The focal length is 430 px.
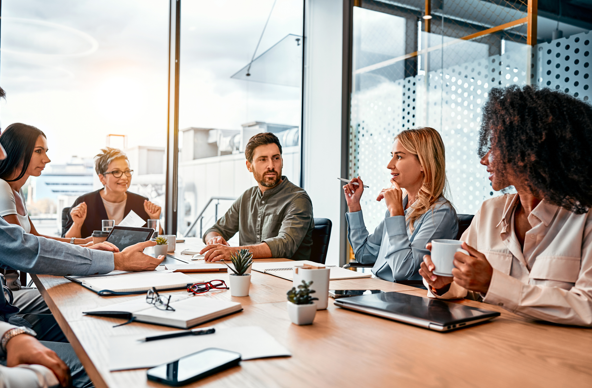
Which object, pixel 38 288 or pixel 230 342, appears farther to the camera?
pixel 38 288

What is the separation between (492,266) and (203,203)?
3.49 metres

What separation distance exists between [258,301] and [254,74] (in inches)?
148

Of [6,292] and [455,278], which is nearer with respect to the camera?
[455,278]

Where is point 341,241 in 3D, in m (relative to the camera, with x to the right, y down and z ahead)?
(0.47, 0.49, 4.48)

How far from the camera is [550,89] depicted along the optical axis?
121 cm

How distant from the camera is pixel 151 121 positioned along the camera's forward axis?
398 centimetres

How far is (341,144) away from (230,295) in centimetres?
330

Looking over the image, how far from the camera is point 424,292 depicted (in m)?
1.39

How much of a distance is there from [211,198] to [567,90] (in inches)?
124

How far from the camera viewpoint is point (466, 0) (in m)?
3.35

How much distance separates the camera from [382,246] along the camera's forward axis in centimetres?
207

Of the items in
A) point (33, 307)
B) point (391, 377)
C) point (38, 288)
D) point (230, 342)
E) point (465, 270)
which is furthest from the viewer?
point (33, 307)

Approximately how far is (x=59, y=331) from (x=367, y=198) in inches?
120

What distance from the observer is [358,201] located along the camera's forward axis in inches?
93.0

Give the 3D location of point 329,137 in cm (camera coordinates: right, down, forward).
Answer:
(35, -59, 455)

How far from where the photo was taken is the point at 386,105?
4025mm

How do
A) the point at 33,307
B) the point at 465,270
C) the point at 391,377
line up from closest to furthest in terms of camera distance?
the point at 391,377, the point at 465,270, the point at 33,307

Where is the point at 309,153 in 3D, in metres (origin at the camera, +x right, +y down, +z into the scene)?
(0.15, -0.44, 4.78)

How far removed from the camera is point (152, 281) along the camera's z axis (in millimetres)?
1406

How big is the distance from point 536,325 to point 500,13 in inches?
109

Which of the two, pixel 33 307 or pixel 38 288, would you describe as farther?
pixel 33 307

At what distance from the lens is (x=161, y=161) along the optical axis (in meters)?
4.07
